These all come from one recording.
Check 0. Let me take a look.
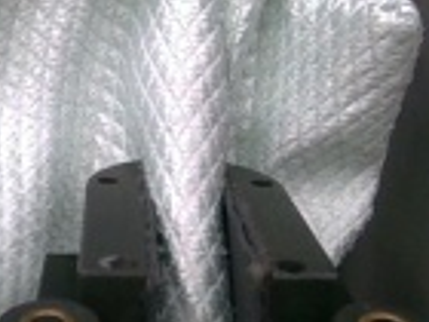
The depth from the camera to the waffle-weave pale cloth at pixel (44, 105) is 13.8 centimeters.
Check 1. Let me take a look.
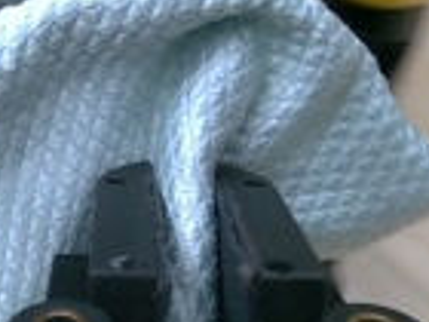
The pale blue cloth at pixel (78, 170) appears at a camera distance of 9.8 centimeters.
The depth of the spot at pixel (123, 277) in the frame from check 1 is 7.2 centimeters.
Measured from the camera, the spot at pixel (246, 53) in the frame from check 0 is 14.7 centimeters away.
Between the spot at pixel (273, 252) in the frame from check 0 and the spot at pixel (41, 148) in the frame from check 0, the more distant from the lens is the spot at pixel (41, 148) in the frame from check 0.
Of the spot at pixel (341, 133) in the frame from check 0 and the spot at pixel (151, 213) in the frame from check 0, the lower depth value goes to the spot at pixel (151, 213) in the frame from check 0.
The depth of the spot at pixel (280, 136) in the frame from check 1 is 10.3 centimeters.
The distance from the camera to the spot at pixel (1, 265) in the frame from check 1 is 9.4 centimeters.
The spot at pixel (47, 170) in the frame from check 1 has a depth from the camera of 9.6 centimeters.
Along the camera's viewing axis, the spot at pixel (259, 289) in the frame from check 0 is 8.4 centimeters out.
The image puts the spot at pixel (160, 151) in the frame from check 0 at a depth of 12.1 centimeters.
